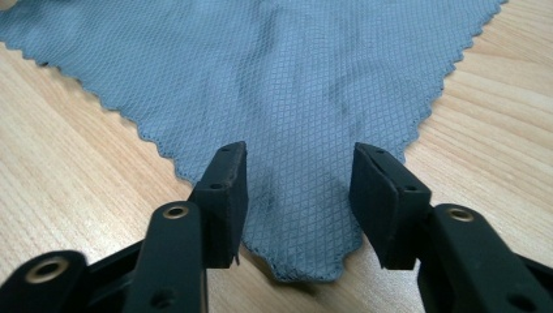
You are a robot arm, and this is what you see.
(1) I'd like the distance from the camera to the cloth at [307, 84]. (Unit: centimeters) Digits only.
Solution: 14.0
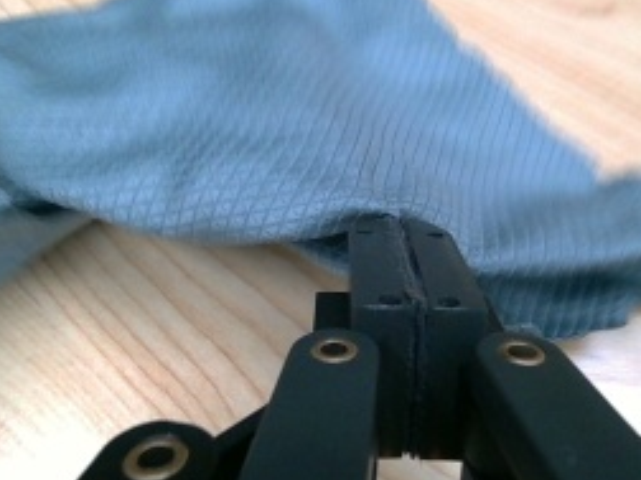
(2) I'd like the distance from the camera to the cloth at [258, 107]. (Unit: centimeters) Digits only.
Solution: 13.1
